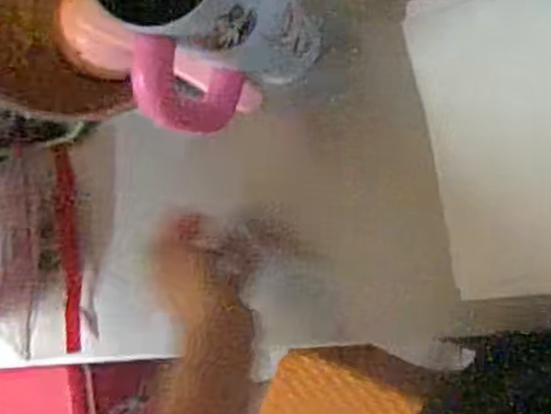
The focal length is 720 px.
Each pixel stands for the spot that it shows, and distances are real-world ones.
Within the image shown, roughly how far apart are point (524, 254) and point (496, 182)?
6.8 cm

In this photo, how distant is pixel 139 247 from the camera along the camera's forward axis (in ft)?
2.546

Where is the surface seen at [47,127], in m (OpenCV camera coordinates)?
(-0.205, -0.077, 0.722)

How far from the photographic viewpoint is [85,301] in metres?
0.761

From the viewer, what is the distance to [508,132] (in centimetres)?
62.0

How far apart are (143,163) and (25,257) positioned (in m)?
0.135

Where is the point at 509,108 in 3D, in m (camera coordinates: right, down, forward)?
(0.211, -0.089, 0.617)

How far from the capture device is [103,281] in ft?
2.513

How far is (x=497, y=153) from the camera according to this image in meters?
0.623

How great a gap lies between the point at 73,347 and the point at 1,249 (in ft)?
0.383

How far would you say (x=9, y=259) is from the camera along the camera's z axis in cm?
72.6

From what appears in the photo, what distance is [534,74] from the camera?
0.608 m

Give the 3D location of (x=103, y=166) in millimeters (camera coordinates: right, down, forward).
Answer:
(-162, -43, 753)

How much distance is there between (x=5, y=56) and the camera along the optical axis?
2.202ft

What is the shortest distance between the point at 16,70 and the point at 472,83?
0.403 m

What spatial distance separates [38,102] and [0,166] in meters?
0.066

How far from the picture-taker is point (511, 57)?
2.008 ft

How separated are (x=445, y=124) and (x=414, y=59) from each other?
0.066m
